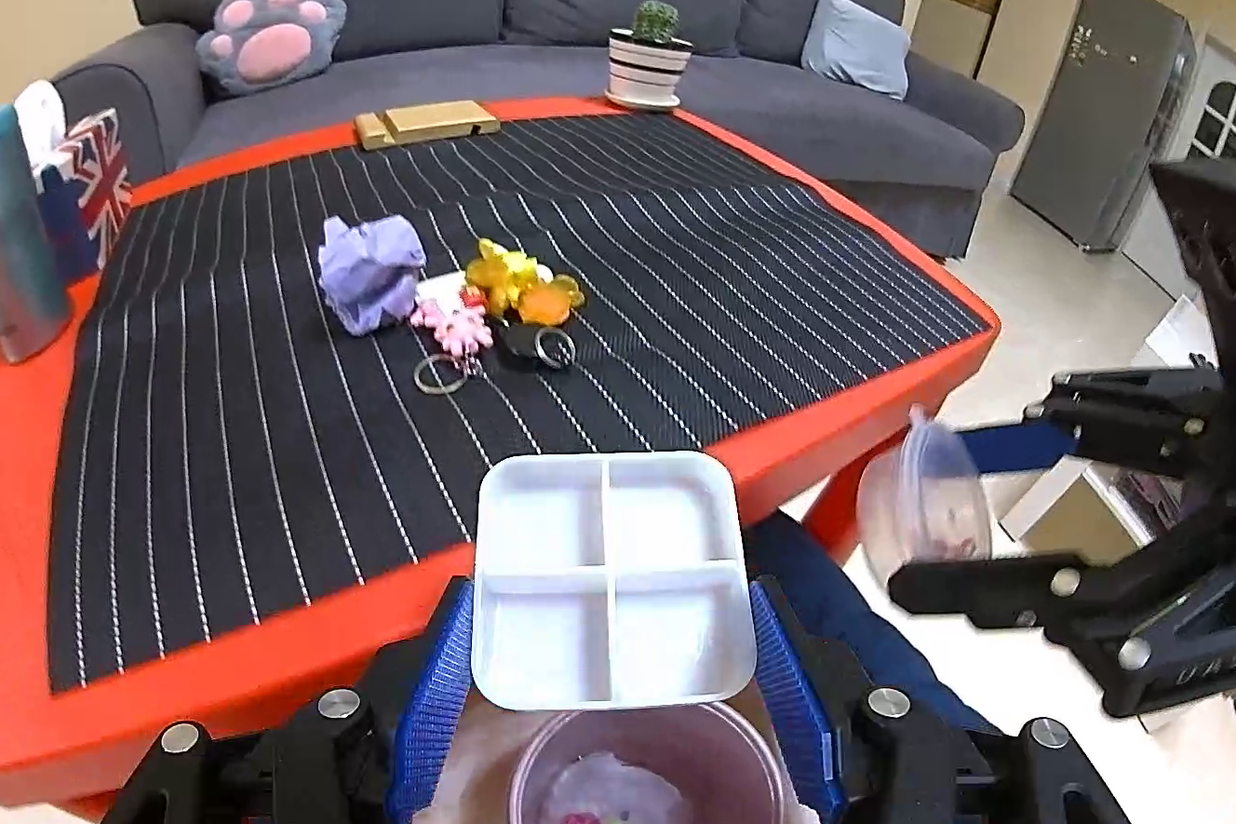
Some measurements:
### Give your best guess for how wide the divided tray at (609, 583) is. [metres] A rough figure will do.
It's about 0.06m across.

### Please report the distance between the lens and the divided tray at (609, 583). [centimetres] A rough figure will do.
Close to 11cm.

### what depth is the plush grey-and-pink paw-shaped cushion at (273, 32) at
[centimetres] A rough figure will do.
Depth: 65cm.

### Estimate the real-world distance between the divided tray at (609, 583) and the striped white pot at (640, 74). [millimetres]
My estimate is 610mm.

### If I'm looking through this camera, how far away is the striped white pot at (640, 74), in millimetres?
Depth: 532mm.

